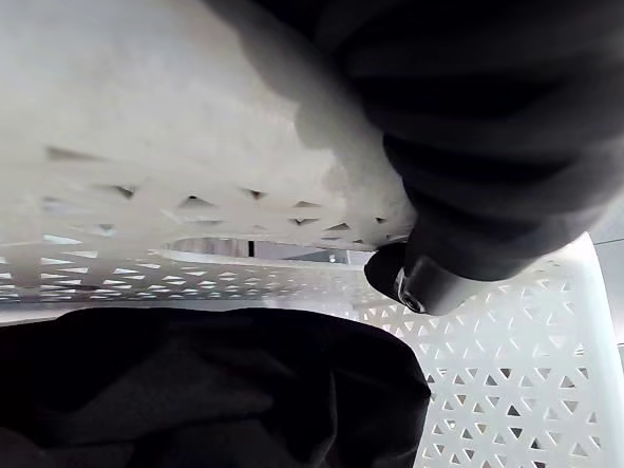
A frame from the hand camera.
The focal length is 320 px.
From the camera, how far is point [200, 391] (cm)? Roughly is fine. Roughly 10 centimeters.
Please estimate how far point [621, 417] lies from point [49, 182]. I need it in cm. Roughly is fine. Roughly 21 centimeters.
What's the camera depth reading for point [523, 375] (cm)? Roughly is fine. Roughly 16 centimeters.
How far from point [520, 318] is point [61, 434] (cm)? Roughly is fine. Roughly 20 centimeters.
Could you estimate how much farther point [520, 318] is from the camera than point [49, 182] (cm)? Roughly is fine. Roughly 12 centimeters.
